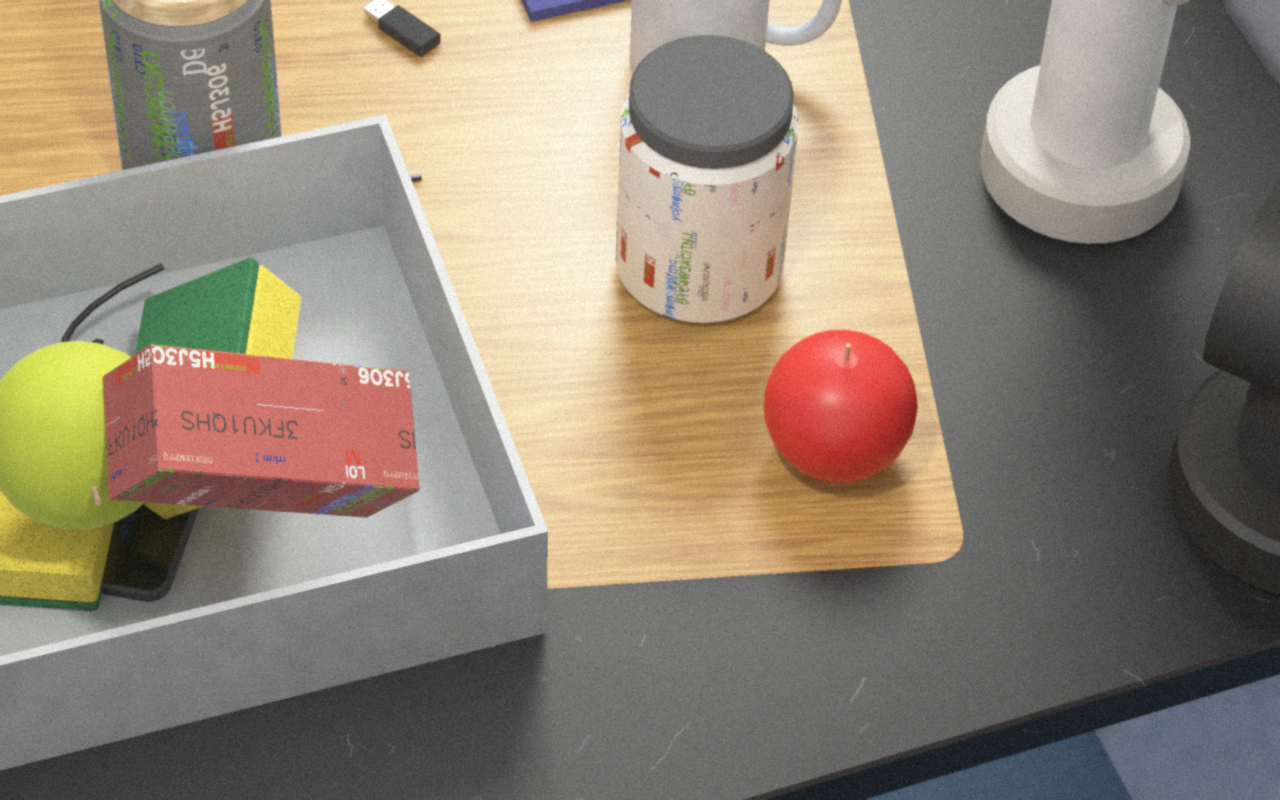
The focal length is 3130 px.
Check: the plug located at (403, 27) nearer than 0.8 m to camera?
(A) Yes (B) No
(B)
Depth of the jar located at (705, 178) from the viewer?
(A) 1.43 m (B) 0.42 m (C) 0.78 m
(A)
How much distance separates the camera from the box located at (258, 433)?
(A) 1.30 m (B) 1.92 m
(A)
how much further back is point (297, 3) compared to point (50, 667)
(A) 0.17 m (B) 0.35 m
(B)
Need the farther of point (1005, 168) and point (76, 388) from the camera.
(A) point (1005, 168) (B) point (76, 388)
(A)
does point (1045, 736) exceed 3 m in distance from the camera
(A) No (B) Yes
(A)
